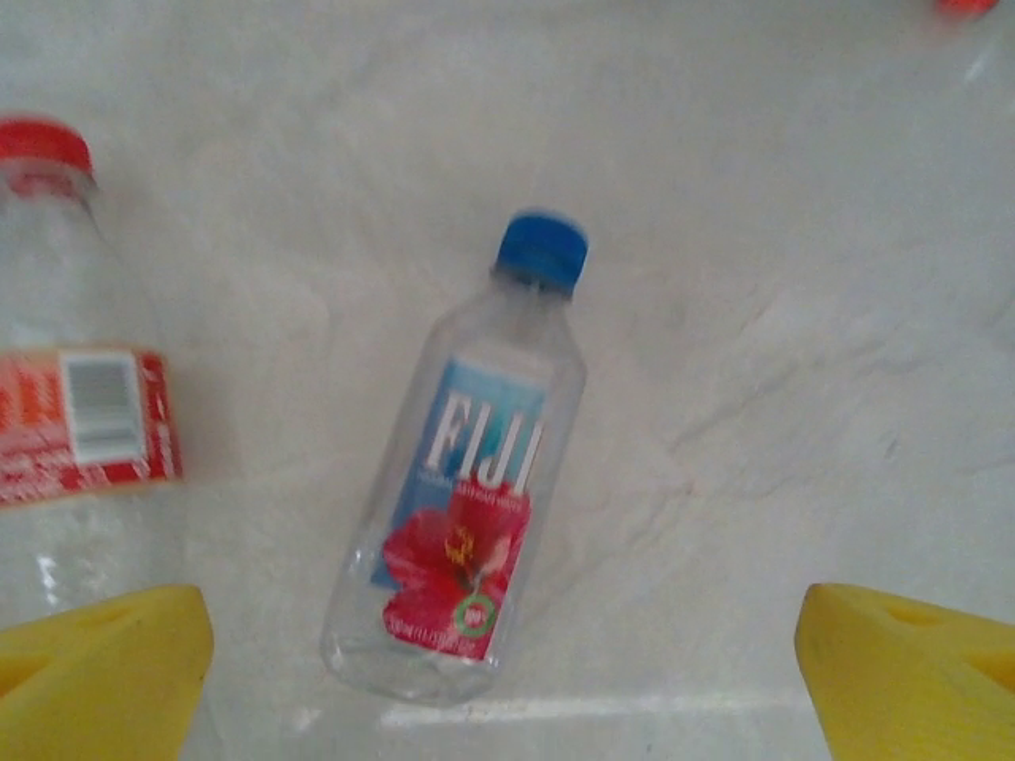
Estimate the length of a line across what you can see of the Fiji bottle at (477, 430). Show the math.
Physical size ≈ 16.7 cm
Endpoints: (396, 696), (544, 212)
Size in pixels = √((544 − 396)² + (696 − 212)²) = 506 px
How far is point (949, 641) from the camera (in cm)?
7.1
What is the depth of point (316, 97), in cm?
25.4
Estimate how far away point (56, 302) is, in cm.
19.4
